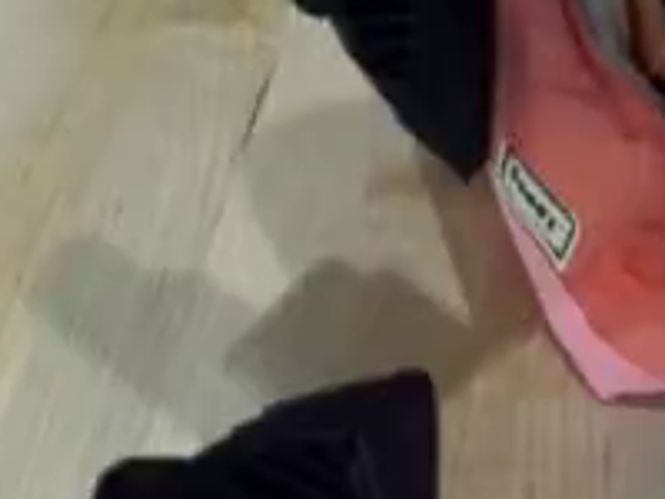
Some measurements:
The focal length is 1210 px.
proximity winner point x=241, y=394 vs the bag at pixel x=636, y=237 ... The bag at pixel x=636, y=237.
estimated depth of point x=384, y=301 ... 377 mm.
depth to point x=44, y=197 ... 413 mm.
closest between point x=643, y=384 and point x=387, y=174 ... Point x=643, y=384.
point x=174, y=14 camera distance ... 447 mm.
